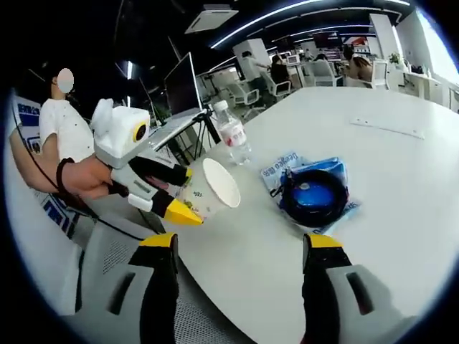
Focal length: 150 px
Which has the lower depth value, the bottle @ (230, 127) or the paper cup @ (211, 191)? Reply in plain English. Comparing how far the bottle @ (230, 127) and the paper cup @ (211, 191) are from the camera, the nearer is the paper cup.
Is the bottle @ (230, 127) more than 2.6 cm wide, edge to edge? yes
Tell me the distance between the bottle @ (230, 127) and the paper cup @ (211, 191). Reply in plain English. Measured point to point, the bottle @ (230, 127) and the paper cup @ (211, 191) are 22.1 cm apart.
